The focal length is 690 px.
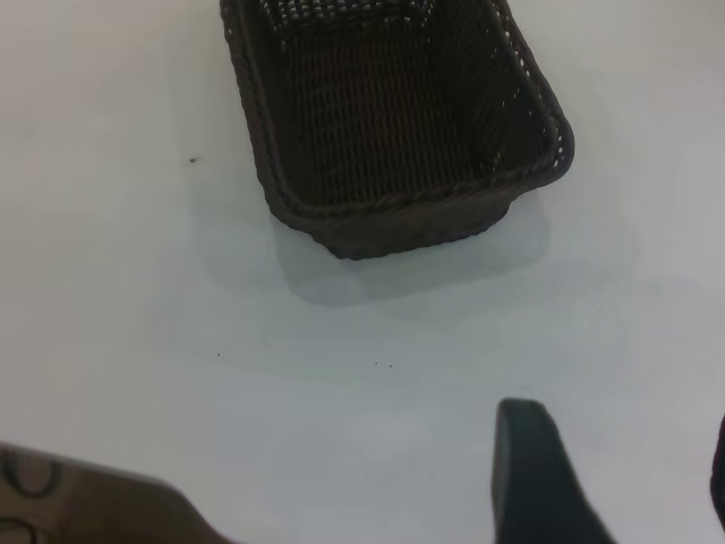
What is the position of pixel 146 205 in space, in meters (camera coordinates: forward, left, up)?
(0.522, 0.158, 0.054)

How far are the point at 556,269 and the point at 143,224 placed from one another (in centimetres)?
30.4

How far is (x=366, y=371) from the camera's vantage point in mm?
456

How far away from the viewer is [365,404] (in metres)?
0.444

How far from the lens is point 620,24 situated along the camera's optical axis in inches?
24.65

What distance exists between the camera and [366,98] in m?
0.562

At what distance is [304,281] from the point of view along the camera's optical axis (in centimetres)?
49.0

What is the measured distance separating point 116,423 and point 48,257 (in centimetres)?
14.1

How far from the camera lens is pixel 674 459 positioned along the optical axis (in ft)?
1.402

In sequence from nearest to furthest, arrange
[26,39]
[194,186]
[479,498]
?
1. [479,498]
2. [194,186]
3. [26,39]

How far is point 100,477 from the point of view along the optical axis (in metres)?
0.420

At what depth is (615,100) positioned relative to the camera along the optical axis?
579mm

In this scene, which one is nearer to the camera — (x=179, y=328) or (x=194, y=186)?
(x=179, y=328)

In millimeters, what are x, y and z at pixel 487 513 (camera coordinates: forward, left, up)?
(411, -78, -140)

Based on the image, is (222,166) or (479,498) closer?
(479,498)

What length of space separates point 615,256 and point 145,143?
0.370m

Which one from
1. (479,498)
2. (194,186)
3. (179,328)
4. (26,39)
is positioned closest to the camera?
(479,498)

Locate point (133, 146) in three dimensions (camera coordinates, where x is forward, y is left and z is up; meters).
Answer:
(0.550, 0.177, 0.104)

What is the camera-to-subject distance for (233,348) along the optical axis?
464mm

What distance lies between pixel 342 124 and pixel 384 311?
165 mm

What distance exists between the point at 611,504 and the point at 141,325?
0.321 metres

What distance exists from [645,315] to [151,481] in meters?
0.342

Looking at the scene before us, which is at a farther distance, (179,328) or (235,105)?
(235,105)
